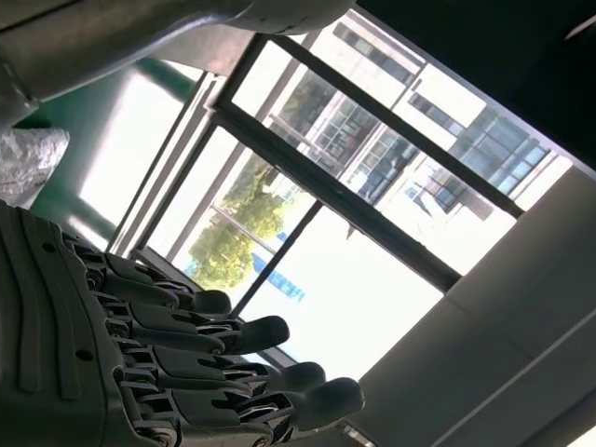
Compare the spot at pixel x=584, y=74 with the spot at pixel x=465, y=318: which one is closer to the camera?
The spot at pixel x=584, y=74 is closest.
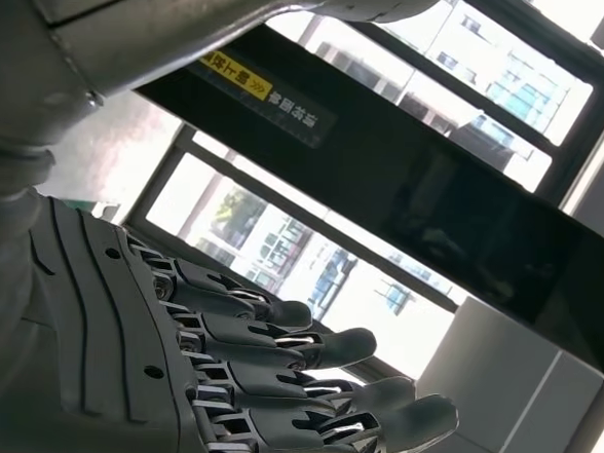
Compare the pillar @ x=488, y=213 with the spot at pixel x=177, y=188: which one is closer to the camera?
The pillar @ x=488, y=213 is closest.
